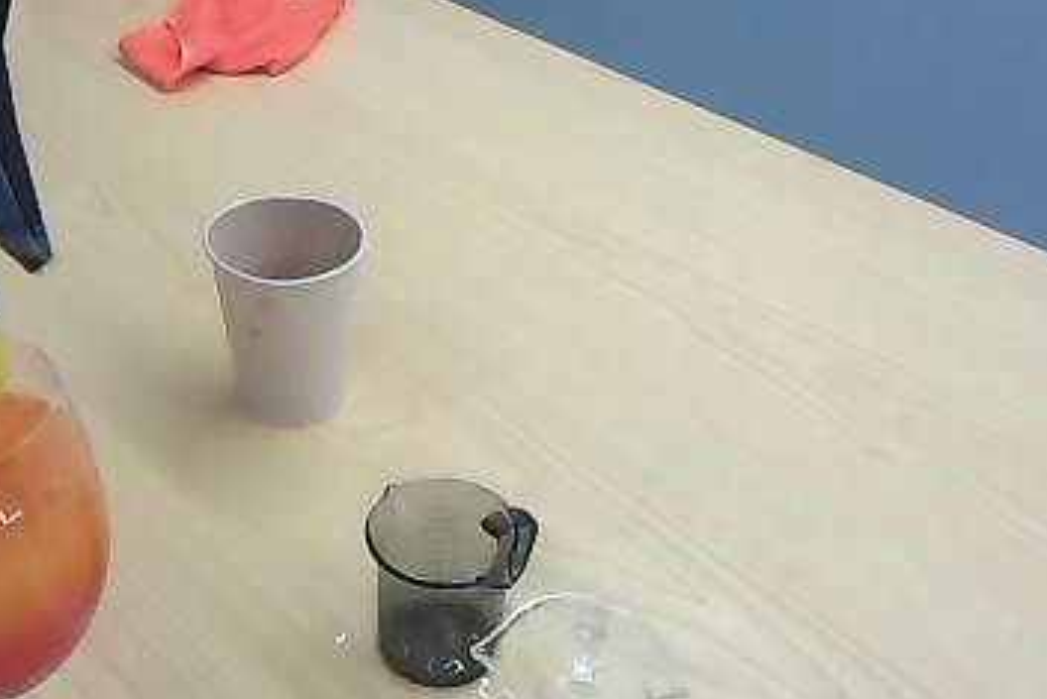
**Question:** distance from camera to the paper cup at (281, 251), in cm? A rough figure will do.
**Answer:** 66 cm

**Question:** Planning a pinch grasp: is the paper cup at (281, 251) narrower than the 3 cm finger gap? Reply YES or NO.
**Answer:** NO

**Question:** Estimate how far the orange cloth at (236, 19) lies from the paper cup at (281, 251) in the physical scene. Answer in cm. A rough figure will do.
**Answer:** 38 cm

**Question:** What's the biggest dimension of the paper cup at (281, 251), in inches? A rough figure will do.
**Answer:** 4 in

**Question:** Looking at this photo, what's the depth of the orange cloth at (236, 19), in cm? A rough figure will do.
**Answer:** 99 cm

